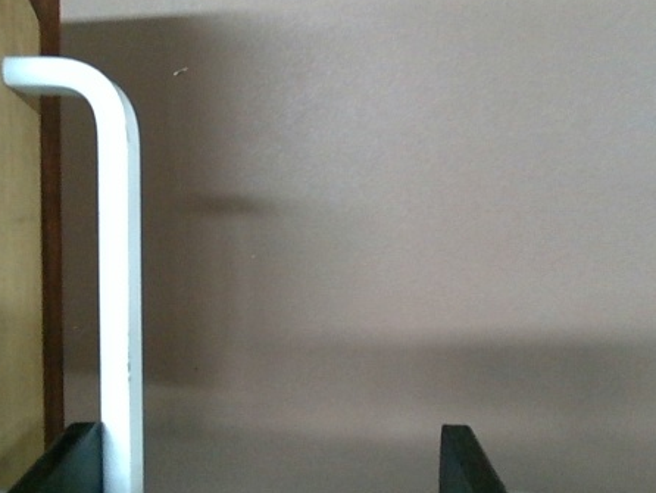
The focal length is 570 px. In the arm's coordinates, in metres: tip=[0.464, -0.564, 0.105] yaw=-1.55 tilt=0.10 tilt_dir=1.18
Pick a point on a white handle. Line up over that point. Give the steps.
White handle: at (33, 75)
Spot straight below the gripper: (311, 338)
Error right in the image ≈ -0.057 m
Error up in the image ≈ 0.102 m
Image right, in the arm's axes = (cos(yaw), sin(yaw)) = (cos(-1.55), sin(-1.55)) = (0.021, -1.000)
Image up, in the arm's axes = (-sin(yaw), cos(yaw)) = (1.000, 0.021)
Move = error right · image right + error up · image up = -0.057 · (0.021, -1.000) + 0.102 · (1.000, 0.021) = (0.101, 0.059) m
Target = tip + move = (0.464, -0.564) + (0.101, 0.059) = (0.565, -0.505) m
Length of the move = √(0.101² + 0.059²) = 0.117 m
Lined up already (within 0.02 m)? 0.117 ≥ 0.02, so no
